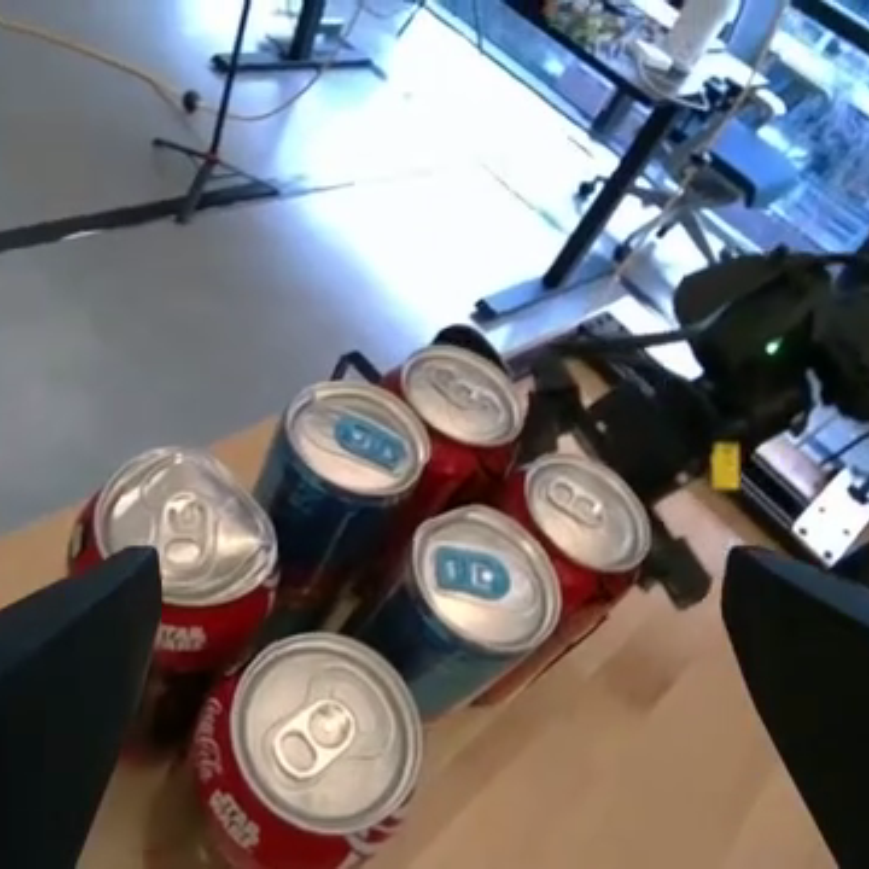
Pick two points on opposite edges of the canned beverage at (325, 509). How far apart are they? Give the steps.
Physical size ≈ 4.8 cm
Endpoints: (261, 473), (380, 541)
Size in the image = √((380 - 261)² + (541 - 473)²) = 137 px
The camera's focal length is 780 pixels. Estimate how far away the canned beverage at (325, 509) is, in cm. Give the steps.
Distance from the camera = focal length × physical size / size in the image = 780 × 4.8 / 137 = 27.3 cm
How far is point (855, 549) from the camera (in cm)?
76.8
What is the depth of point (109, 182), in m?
2.145
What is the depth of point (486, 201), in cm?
285.9
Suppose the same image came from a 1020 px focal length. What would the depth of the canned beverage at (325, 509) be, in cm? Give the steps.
Distance from the camera = focal length × physical size / size in the image = 1020 × 4.8 / 137 = 35.7 cm
